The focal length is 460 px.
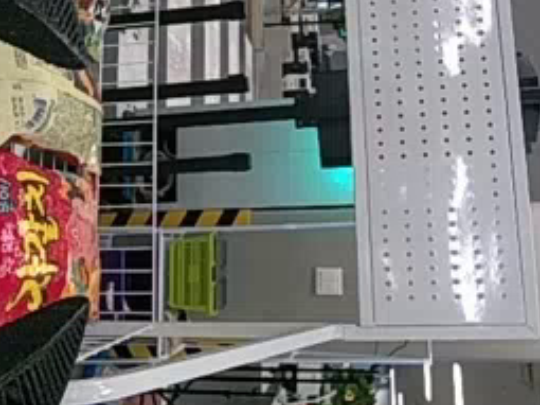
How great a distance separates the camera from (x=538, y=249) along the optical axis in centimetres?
204.3

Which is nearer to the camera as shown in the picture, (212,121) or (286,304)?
(212,121)

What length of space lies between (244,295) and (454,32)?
1790mm

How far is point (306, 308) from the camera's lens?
2145 mm

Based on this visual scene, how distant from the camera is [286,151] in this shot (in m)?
2.269

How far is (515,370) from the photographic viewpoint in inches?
114.63

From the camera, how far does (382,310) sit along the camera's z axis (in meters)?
0.534

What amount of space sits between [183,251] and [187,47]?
8.112 feet

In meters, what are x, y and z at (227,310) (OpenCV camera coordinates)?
(-0.201, 0.511, 2.206)

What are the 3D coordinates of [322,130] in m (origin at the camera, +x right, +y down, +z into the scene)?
(0.181, -0.248, 1.571)

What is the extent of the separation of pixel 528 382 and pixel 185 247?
234.8cm

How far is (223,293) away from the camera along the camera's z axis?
203.1 centimetres

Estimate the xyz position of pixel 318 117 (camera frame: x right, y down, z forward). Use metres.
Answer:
(0.160, -0.280, 1.510)

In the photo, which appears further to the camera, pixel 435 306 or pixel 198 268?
pixel 198 268

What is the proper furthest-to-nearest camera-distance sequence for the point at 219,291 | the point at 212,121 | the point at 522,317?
the point at 219,291 > the point at 212,121 > the point at 522,317

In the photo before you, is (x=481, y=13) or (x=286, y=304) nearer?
(x=481, y=13)

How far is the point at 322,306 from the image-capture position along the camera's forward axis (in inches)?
83.92

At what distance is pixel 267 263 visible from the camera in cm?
218.5

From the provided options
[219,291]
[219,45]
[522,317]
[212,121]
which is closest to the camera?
[522,317]

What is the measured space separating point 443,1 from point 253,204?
5.785 ft

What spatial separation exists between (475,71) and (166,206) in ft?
6.514

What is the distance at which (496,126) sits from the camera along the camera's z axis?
53.9 centimetres

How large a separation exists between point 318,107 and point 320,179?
767 mm
